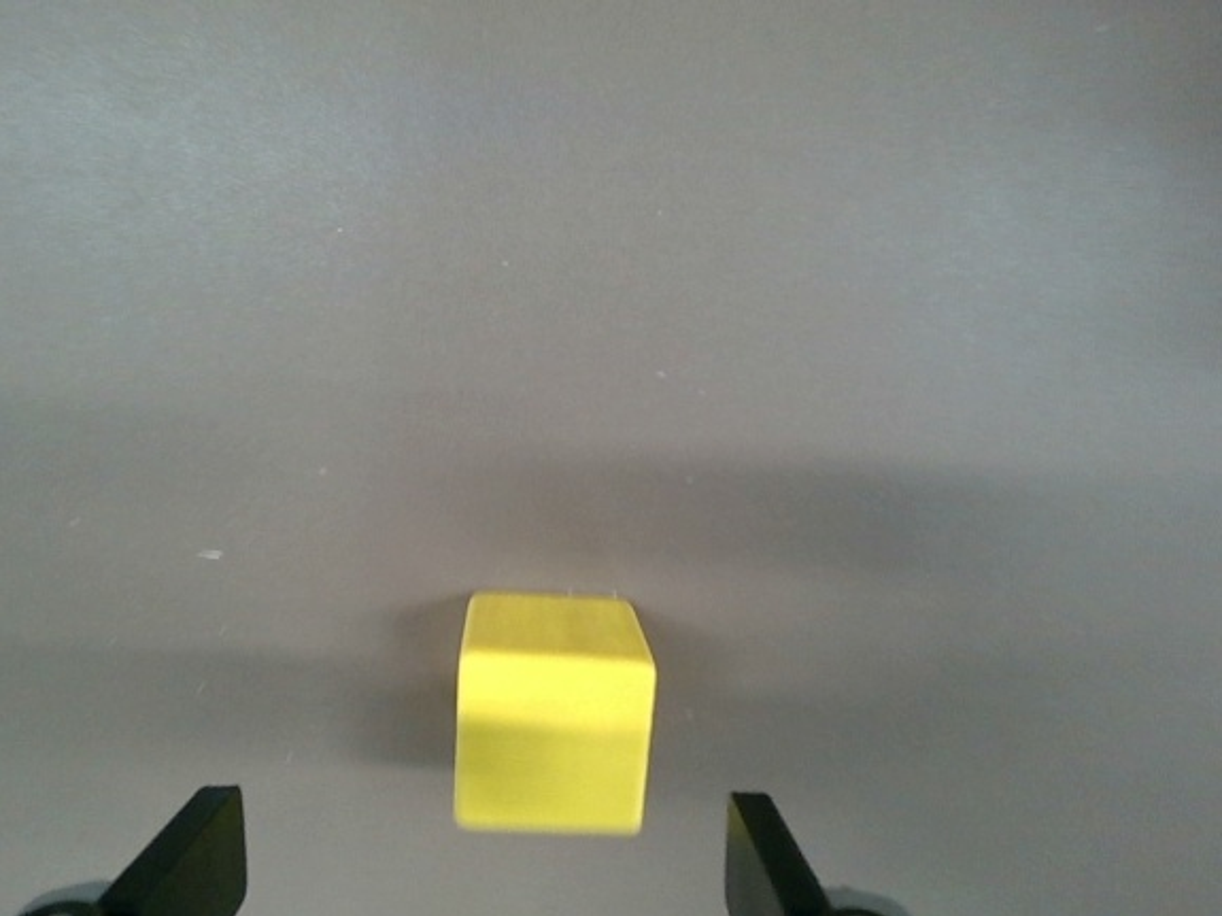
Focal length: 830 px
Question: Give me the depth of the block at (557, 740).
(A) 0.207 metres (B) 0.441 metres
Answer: (A) 0.207 metres

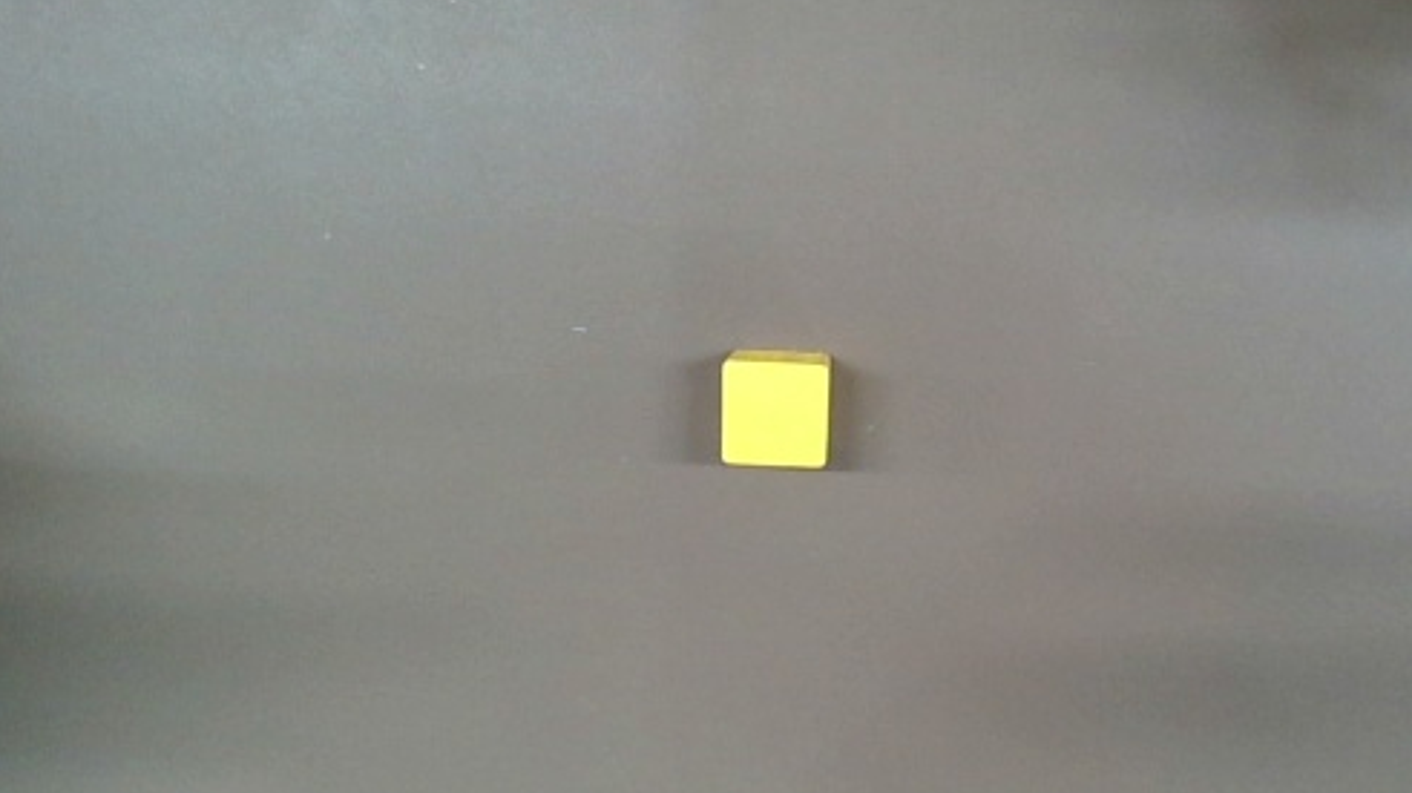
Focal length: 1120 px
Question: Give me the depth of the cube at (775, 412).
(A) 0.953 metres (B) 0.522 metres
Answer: (B) 0.522 metres

